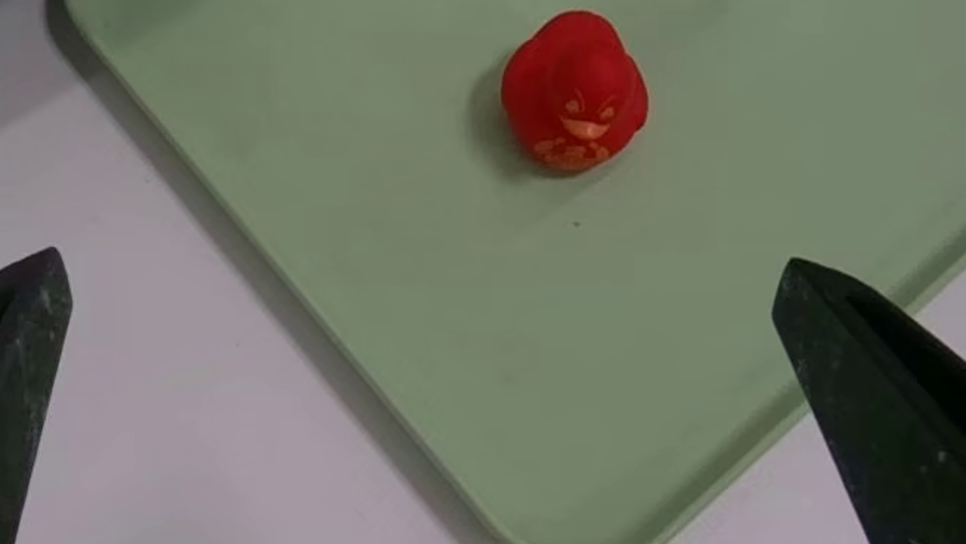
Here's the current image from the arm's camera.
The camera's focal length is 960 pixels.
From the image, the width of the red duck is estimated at 4.1 centimetres.
